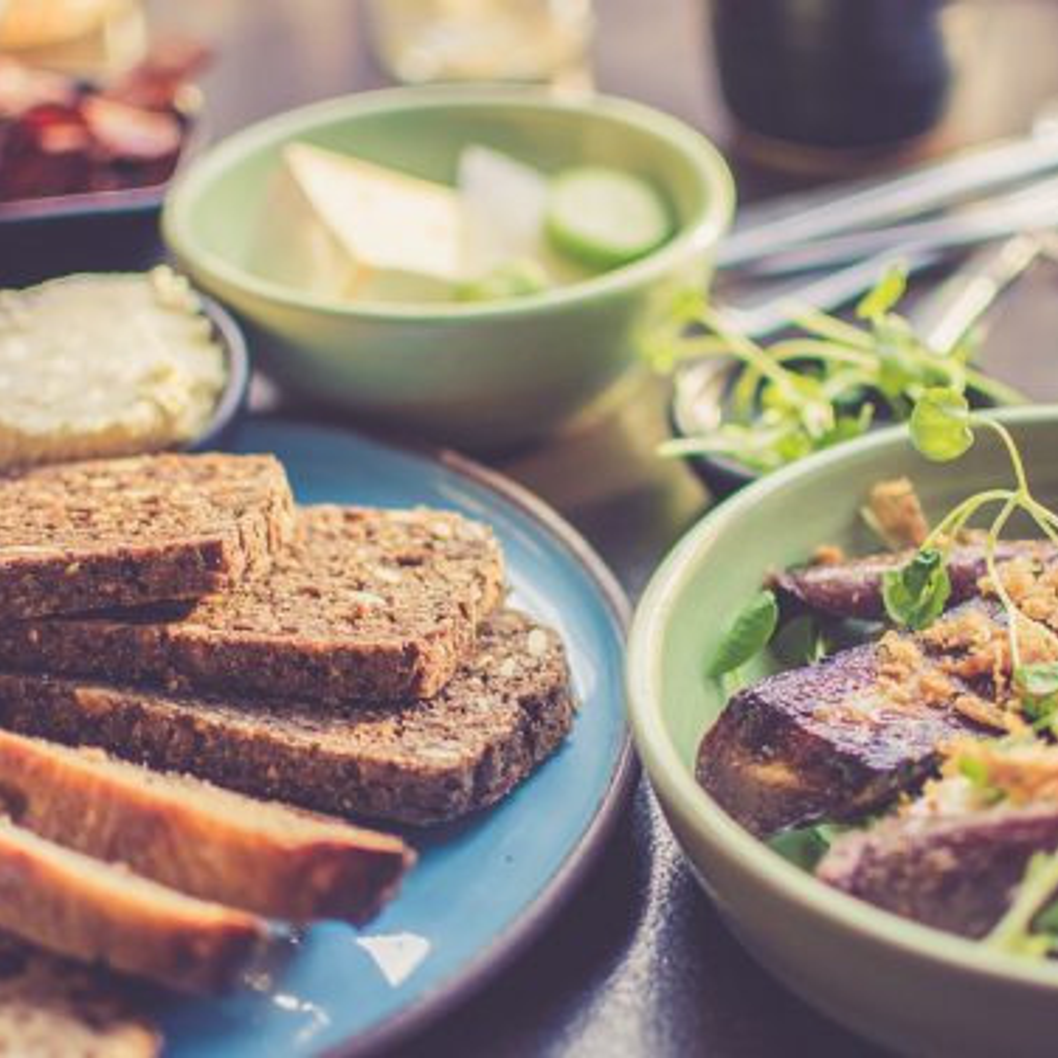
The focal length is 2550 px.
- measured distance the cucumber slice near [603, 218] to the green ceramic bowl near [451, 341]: 79 mm
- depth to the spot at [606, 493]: 621 mm
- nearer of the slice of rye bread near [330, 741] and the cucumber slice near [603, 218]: the slice of rye bread
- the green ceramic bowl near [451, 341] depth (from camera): 602 mm
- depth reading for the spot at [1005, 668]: 485 mm
